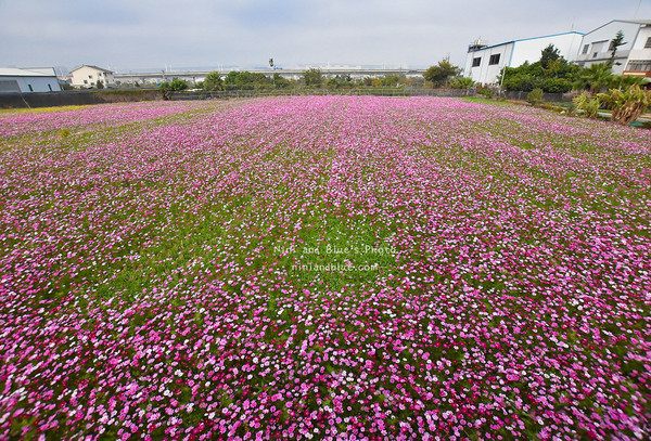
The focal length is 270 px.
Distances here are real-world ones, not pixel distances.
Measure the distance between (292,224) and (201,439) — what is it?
570 cm

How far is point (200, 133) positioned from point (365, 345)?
68.2 ft

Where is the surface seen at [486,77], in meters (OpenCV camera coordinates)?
(37.59, -33.41, 63.97)

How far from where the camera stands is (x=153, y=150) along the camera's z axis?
16828 millimetres

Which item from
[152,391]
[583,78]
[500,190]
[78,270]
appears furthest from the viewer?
[583,78]

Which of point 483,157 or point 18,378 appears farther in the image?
point 483,157

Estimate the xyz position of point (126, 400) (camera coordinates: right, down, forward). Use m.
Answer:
(-2.96, 2.68, 4.07)

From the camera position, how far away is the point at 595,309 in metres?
5.41

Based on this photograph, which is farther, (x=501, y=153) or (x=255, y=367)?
(x=501, y=153)

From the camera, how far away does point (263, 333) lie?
509 centimetres

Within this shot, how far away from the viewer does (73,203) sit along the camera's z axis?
1034 cm

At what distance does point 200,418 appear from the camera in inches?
150

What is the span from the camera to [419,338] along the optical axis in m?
4.92

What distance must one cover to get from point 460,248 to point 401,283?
2.25 metres

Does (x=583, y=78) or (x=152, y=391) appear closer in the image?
(x=152, y=391)

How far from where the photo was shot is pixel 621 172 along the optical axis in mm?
12258

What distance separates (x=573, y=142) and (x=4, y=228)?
91.3 ft

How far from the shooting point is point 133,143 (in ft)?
60.5

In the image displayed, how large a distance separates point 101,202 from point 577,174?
64.7 feet

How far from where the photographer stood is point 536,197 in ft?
32.7

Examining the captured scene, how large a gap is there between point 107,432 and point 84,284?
4.11 meters

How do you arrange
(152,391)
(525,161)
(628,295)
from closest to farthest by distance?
(152,391) → (628,295) → (525,161)

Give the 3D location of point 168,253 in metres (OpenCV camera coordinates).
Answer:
(-4.24, 0.88, 7.42)
